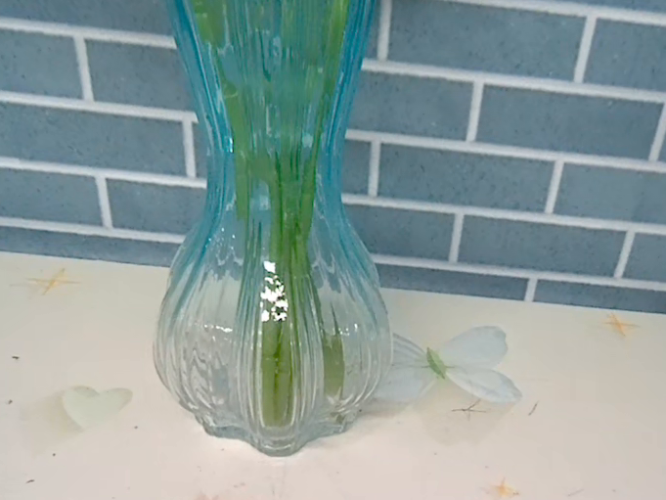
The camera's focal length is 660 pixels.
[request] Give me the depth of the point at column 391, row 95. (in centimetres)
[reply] about 45.6 cm
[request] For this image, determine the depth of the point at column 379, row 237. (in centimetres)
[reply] about 49.1 cm
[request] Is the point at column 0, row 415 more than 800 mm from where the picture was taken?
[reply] no
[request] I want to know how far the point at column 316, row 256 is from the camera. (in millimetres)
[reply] about 285 mm
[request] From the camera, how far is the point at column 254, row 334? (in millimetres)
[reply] about 287 mm
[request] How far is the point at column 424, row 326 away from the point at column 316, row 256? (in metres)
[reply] about 0.163 m
